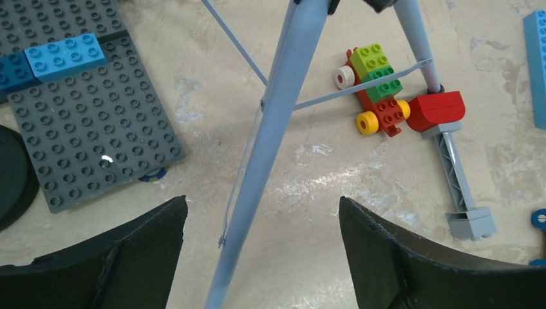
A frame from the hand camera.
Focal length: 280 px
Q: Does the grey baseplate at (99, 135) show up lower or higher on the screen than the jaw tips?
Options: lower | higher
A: higher
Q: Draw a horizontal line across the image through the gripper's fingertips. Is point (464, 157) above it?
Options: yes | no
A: yes
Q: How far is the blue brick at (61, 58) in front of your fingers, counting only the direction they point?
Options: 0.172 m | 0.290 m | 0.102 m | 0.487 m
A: 0.172 m
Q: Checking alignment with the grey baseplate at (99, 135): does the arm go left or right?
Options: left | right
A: left
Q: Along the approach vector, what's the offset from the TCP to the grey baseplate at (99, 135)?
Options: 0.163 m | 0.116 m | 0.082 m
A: 0.116 m
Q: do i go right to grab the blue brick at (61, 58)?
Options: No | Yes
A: No
